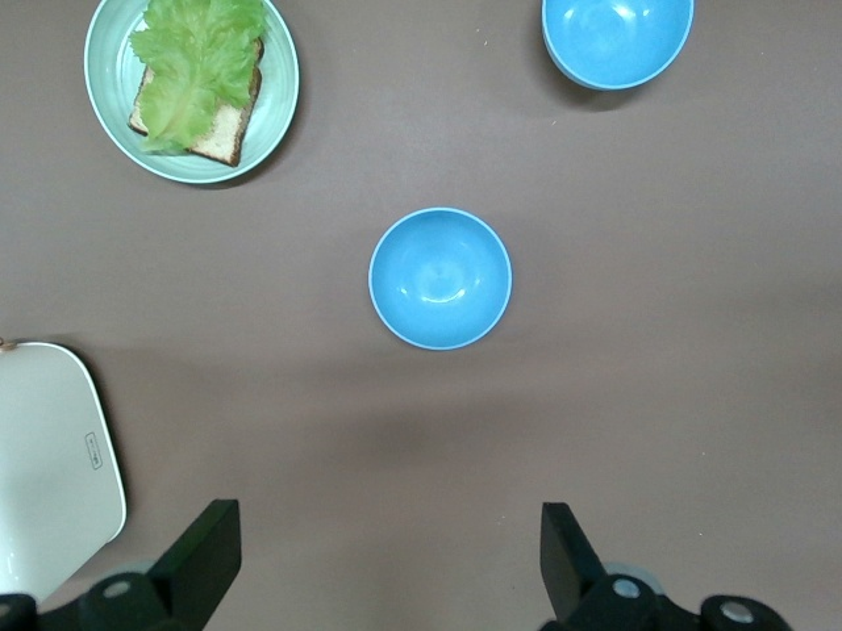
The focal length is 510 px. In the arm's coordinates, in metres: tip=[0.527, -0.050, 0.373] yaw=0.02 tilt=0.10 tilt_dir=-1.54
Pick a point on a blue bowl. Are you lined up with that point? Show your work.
Blue bowl: at (440, 272)
Going straight down, the gripper lands at: (414, 316)
Gap right in the picture ~ 0.028 m
Gap up in the picture ~ 0.043 m
Picture right, in the arm's axes = (cos(yaw), sin(yaw)) = (cos(0.02), sin(0.02)) = (1.000, 0.020)
Picture up, in the arm's axes = (-sin(yaw), cos(yaw)) = (-0.020, 1.000)
Move = gap right * picture right + gap up * picture up = 0.028 * (1.000, 0.020) + 0.043 * (-0.020, 1.000) = (0.027, 0.044) m
Goal = tip + move = (0.527, -0.050) + (0.027, 0.044) = (0.554, -0.006) m
Length of the move = sqrt(0.027**2 + 0.044**2) = 0.052 m
Lined up (within 0.02 m)? 0.052 >= 0.02, so no
